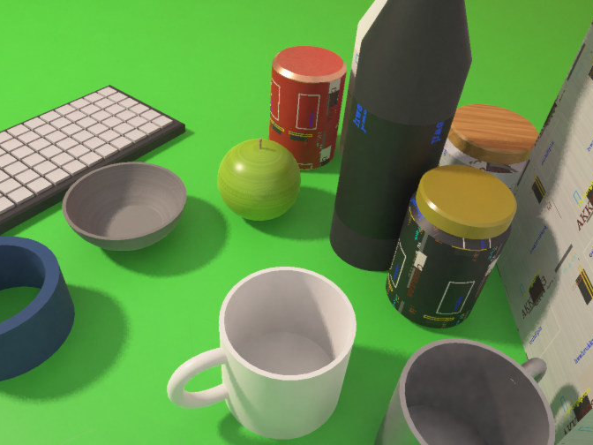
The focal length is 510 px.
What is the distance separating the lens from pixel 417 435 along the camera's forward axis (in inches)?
10.13

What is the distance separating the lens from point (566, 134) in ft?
1.181

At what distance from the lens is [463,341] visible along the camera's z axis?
0.301 metres

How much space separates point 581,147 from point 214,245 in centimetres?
29.8

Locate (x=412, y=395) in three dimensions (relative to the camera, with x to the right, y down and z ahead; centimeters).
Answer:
(7.7, 11.5, 33.7)

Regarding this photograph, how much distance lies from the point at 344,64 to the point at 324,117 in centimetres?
5.6

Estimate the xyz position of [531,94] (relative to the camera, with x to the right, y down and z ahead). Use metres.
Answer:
(0.330, -0.179, 0.711)

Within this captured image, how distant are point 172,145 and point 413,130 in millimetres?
308

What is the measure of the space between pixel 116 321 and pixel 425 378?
0.762 ft

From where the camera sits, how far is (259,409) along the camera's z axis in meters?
0.309

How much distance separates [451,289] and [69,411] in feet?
0.905

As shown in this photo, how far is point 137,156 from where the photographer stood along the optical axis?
1.756 feet

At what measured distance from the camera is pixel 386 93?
33.4 centimetres

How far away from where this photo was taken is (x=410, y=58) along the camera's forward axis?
0.317 meters

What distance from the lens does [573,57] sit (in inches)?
32.05

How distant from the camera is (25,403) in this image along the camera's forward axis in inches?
13.26

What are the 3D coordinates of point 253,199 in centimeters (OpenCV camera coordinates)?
(-3.7, -2.0, 43.8)

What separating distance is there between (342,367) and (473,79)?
57.0 cm
